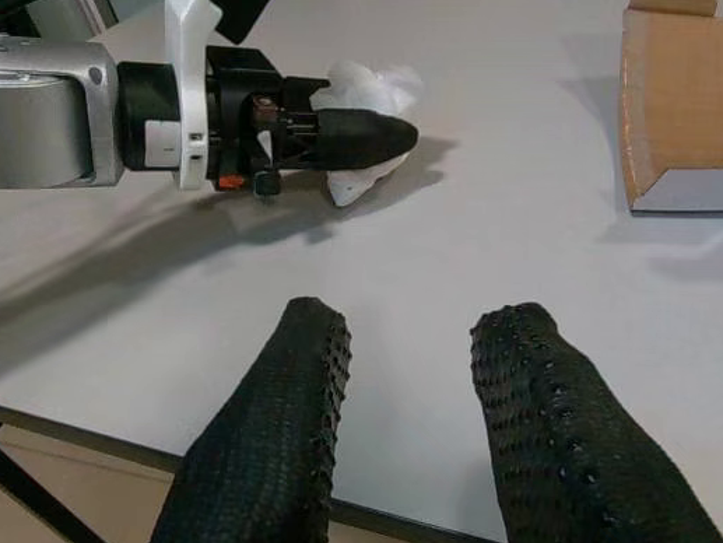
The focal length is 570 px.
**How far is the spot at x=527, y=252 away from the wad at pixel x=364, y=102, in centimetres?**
Straight line: 10.6 cm.

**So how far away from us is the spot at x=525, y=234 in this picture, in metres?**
Estimated at 0.252 m.

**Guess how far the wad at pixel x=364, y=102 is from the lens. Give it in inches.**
I'd say 10.7 in.

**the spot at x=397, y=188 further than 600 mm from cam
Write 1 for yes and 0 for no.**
0

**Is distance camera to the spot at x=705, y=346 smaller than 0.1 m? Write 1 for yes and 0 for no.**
0

